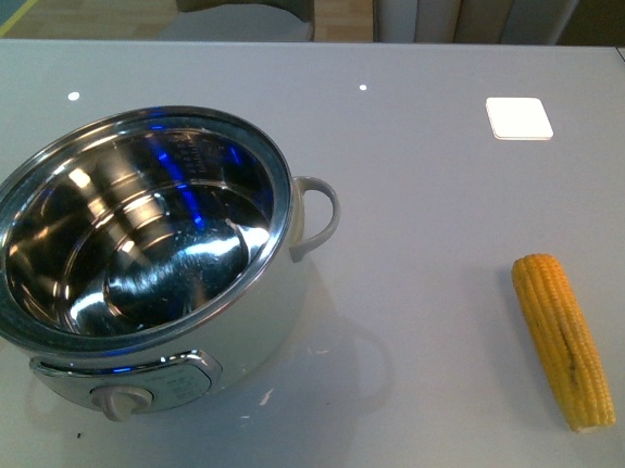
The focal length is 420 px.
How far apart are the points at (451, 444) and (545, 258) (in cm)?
19.0
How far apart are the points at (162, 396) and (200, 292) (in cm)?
11.8
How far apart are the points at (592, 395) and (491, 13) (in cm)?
99.6
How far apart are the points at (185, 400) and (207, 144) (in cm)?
23.4
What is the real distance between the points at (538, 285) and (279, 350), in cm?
24.7
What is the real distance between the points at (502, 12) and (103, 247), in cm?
107.5
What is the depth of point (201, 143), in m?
0.421
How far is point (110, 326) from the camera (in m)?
0.365
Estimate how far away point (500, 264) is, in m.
0.460
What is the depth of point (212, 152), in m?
0.427
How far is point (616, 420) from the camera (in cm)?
34.4
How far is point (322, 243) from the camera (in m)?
0.331
